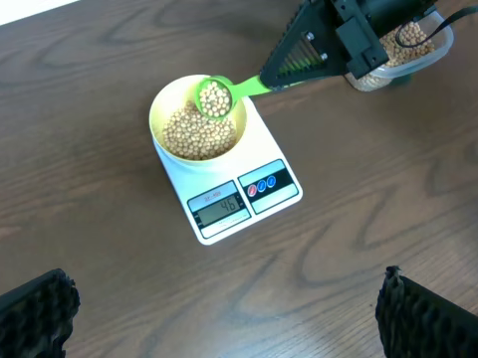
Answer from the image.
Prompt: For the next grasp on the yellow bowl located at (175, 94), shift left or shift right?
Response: Left

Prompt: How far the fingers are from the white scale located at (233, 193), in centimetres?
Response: ~32.6 centimetres

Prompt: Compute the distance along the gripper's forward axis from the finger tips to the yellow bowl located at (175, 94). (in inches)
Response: ~13.6 inches

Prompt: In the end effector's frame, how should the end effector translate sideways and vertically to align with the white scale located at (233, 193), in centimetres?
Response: 0.4 centimetres right; 13.0 centimetres down

